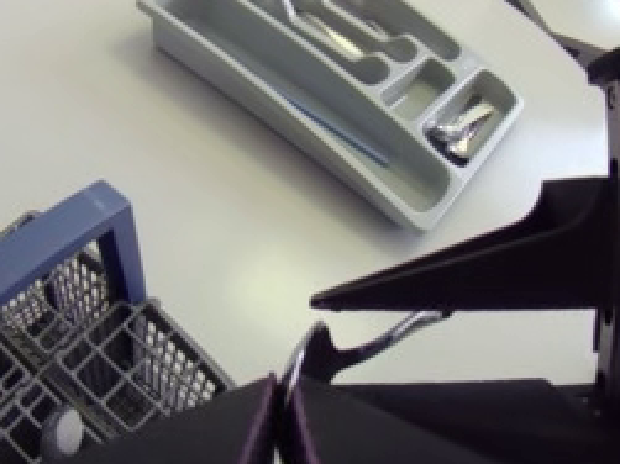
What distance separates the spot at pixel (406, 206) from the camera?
Around 0.465 meters
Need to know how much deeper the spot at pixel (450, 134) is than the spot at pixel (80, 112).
Around 0.096 meters
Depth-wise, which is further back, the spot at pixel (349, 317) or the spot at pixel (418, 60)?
The spot at pixel (418, 60)
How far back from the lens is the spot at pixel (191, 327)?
Around 0.392 meters
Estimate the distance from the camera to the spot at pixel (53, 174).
Around 0.431 meters
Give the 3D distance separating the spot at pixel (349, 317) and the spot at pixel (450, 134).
Around 0.250 meters
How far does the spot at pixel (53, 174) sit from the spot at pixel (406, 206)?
Around 0.297 meters
